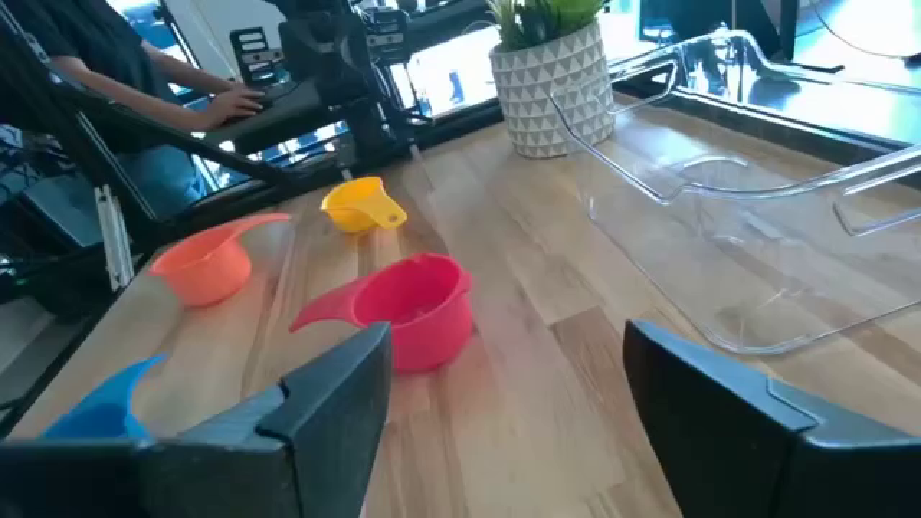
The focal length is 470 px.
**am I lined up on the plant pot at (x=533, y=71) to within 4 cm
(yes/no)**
no

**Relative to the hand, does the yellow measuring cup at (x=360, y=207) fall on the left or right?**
left

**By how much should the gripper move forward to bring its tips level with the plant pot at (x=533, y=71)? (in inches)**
17.2 in

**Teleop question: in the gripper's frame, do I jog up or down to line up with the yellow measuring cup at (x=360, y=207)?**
down

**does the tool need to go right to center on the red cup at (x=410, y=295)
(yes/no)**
no

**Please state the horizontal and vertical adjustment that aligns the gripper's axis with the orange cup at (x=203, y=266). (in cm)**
left by 27.6 cm, down by 11.3 cm

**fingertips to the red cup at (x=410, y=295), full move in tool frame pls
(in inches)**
left by 2.1 in, down by 3.6 in, forward by 8.6 in

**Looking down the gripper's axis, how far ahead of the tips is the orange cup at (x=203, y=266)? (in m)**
0.332 m

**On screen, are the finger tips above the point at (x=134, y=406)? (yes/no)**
yes

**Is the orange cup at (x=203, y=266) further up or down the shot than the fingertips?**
up

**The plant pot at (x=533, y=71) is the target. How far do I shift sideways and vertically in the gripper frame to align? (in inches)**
right by 2.2 in, up by 2.7 in

